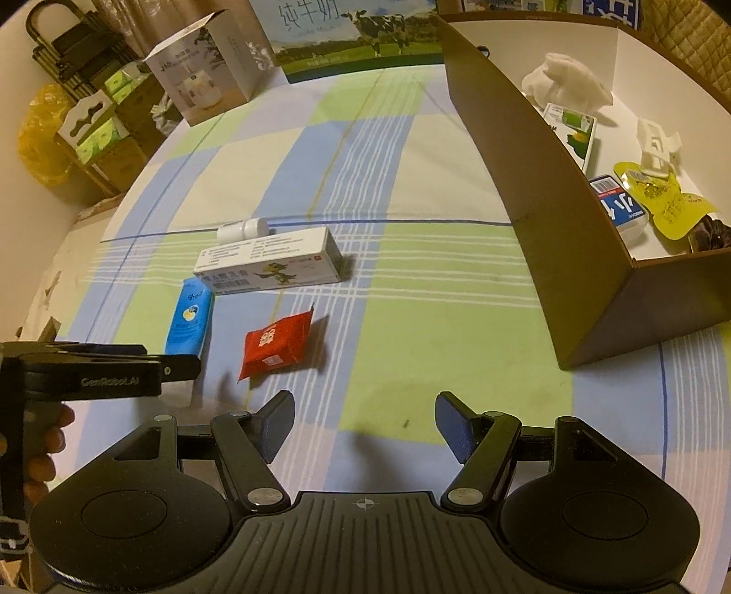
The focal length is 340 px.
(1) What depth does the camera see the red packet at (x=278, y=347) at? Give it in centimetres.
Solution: I'd estimate 21.8 cm.
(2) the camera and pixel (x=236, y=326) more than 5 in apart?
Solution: Yes.
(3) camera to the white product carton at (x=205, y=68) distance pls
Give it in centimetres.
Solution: The camera is 41.0 cm from the white product carton at (x=205, y=68).
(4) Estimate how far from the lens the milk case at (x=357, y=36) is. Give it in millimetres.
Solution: About 380 mm.
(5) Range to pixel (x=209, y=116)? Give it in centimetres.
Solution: Depth: 49.9 cm.
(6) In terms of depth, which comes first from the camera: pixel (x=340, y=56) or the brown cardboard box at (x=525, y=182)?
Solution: Pretty sure it's the brown cardboard box at (x=525, y=182).
